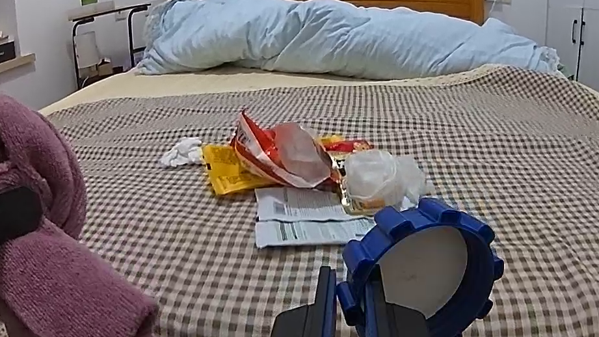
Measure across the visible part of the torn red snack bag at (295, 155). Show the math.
True span: about 11.6 cm
Endpoints: (234, 135), (332, 168)
Span in the image = sqrt((332 - 234)^2 + (168 - 135)^2) = 103 px
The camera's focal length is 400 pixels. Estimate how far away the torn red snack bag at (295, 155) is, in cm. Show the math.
Depth = focal length * true span / span in the image = 400 * 11.6 / 103 = 45.0 cm
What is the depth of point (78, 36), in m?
1.731
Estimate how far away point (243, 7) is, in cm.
130.1
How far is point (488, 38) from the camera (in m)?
1.044
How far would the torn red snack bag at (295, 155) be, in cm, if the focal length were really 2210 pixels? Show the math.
Depth = focal length * true span / span in the image = 2210 * 11.6 / 103 = 248.9 cm
